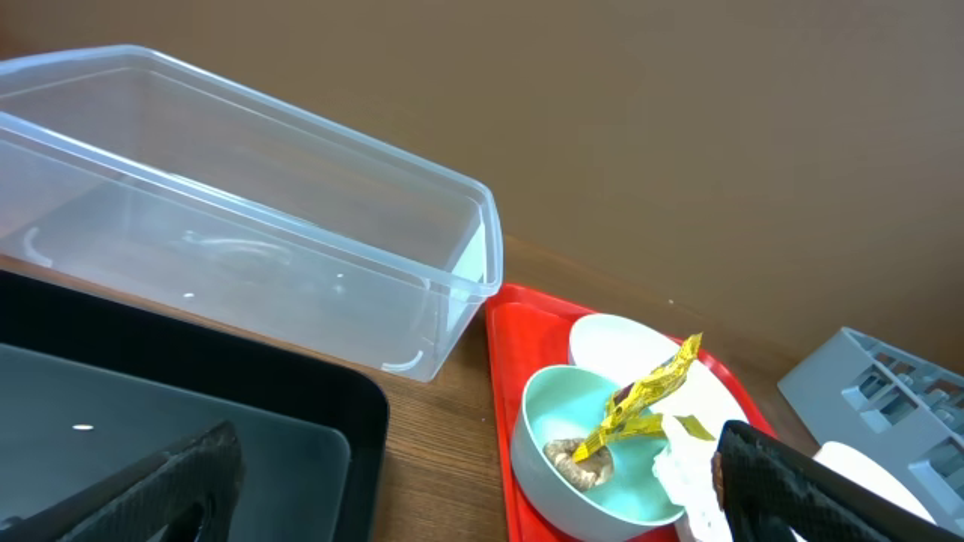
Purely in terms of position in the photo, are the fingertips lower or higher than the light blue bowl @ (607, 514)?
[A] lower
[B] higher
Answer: B
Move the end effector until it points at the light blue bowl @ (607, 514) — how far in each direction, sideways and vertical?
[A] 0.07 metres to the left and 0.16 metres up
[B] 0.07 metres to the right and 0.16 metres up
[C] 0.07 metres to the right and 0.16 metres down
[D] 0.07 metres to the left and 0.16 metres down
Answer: C
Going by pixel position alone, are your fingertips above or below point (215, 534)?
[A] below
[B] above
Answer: B
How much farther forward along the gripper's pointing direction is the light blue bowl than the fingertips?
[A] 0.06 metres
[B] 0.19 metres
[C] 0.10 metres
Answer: C
